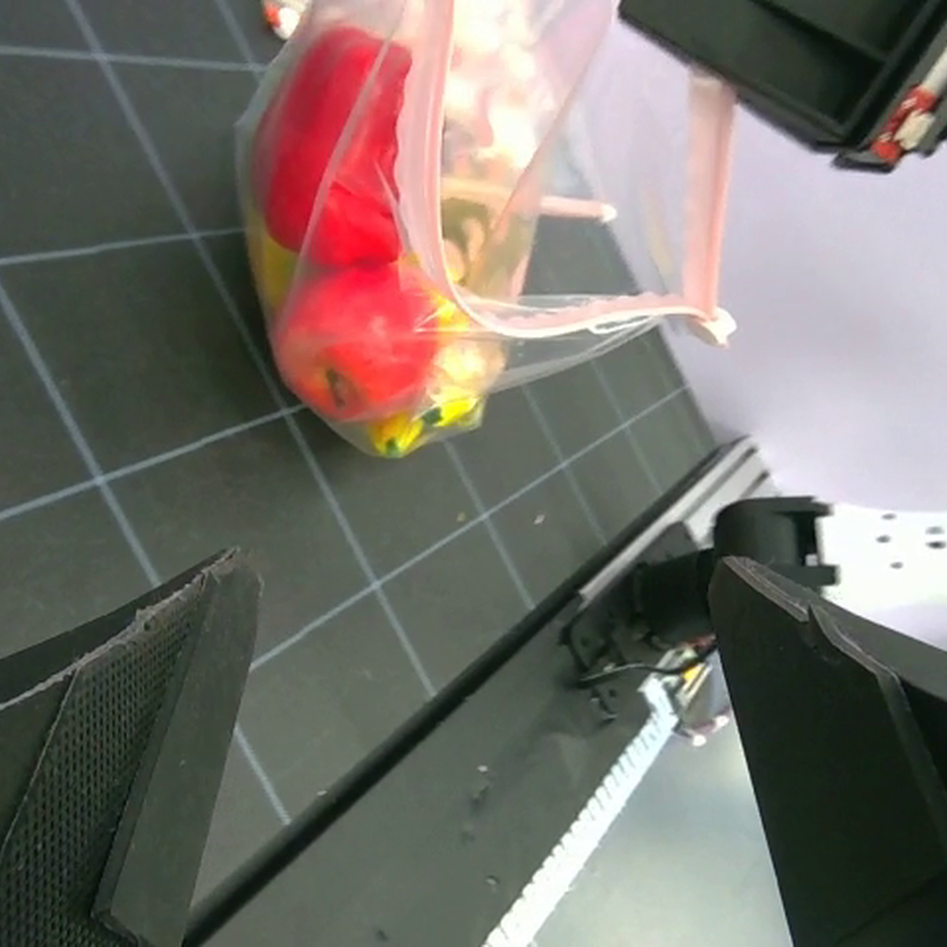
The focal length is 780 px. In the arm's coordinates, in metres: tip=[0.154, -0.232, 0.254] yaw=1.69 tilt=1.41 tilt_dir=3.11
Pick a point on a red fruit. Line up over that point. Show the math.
Red fruit: pixel (354, 334)
Where the gripper would land: (79, 730)
Offset right in the picture ~ 0.046 m
Offset up in the picture ~ 0.160 m
Picture right, in the arm's axes = (cos(yaw), sin(yaw)) = (cos(1.69), sin(1.69)) = (-0.119, 0.993)
Picture up, in the arm's axes = (-sin(yaw), cos(yaw)) = (-0.993, -0.119)
Move = offset right * picture right + offset up * picture up = 0.046 * (-0.119, 0.993) + 0.160 * (-0.993, -0.119) = (-0.164, 0.027) m
New position = tip + move = (0.154, -0.232) + (-0.164, 0.027) = (-0.010, -0.205) m
Distance to move = sqrt((-0.164)**2 + 0.027**2) = 0.166 m
Already lined up (within 0.02 m)? 0.166 >= 0.02, so no
